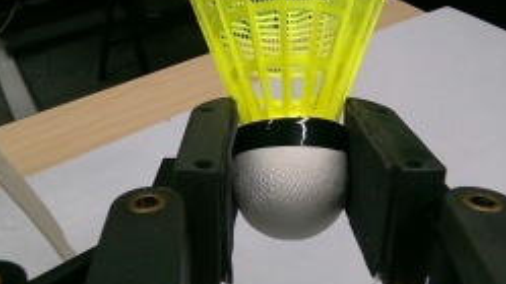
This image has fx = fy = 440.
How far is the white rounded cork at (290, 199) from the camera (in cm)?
9.2
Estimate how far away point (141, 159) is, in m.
0.346
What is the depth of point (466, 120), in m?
0.393
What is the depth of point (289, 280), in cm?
27.2
